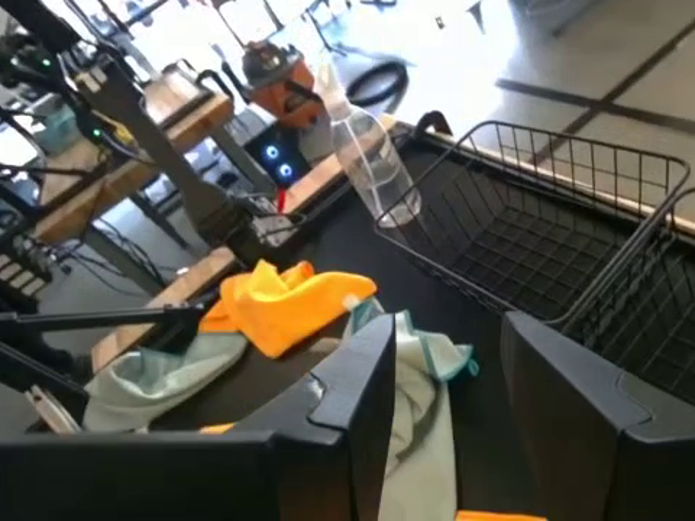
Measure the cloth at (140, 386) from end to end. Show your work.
Physical size ≈ 23.8 cm
Endpoints: (85, 422), (222, 333)
Size in the image = √((222 - 85)² + (422 - 333)²) = 163 px
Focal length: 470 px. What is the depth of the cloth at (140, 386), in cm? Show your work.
Distance = focal length × physical size / size in the image = 470 × 23.8 / 163 = 68.6 cm
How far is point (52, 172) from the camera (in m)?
1.563
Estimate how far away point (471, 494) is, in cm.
44.3
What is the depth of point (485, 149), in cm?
78.4
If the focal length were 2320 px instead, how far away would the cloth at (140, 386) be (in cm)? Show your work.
Distance = focal length × physical size / size in the image = 2320 × 23.8 / 163 = 338.7 cm
